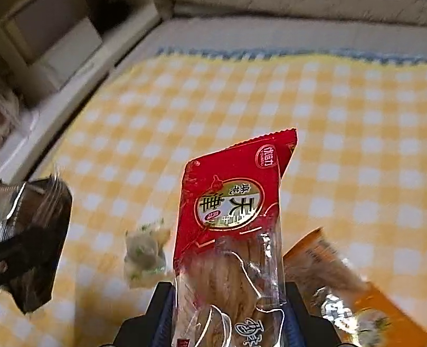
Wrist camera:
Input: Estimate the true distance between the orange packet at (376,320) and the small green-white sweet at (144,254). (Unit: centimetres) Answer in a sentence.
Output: The direct distance between the orange packet at (376,320) and the small green-white sweet at (144,254) works out to 18.1 centimetres.
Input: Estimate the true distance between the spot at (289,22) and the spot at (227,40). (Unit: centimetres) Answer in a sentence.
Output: The direct distance between the spot at (289,22) and the spot at (227,40) works out to 11.3 centimetres.
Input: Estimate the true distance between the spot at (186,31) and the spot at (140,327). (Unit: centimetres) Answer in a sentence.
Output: The direct distance between the spot at (186,31) and the spot at (140,327) works out to 59.3 centimetres.
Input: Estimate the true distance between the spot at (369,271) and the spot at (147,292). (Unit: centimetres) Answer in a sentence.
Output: The direct distance between the spot at (369,271) and the spot at (147,292) works out to 16.8 centimetres.
